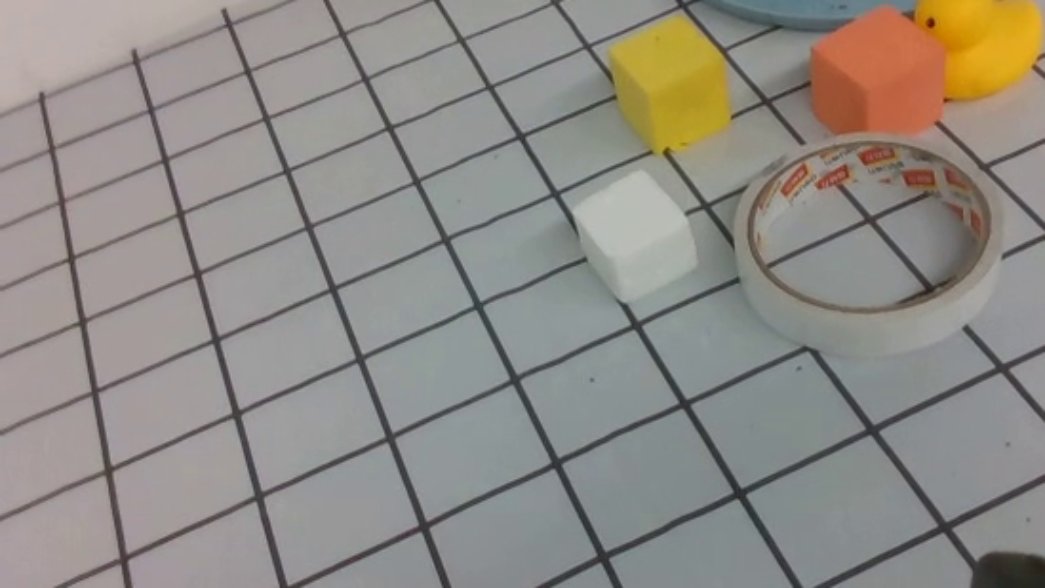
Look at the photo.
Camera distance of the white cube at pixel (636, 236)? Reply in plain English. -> The z-distance from the camera to the white cube at pixel (636, 236) is 41.1 cm.
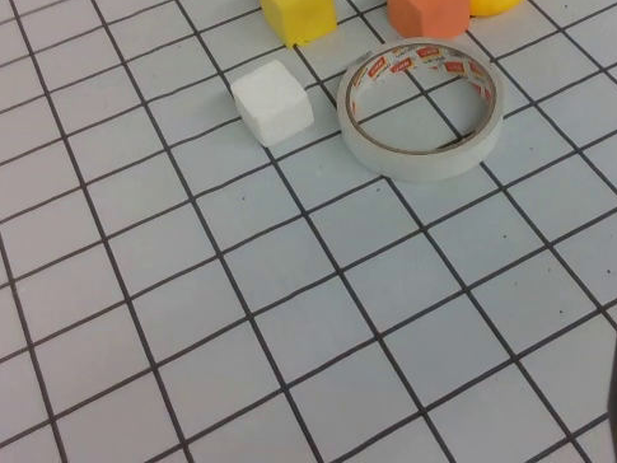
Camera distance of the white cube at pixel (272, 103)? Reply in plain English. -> The z-distance from the camera to the white cube at pixel (272, 103) is 41.9 cm.
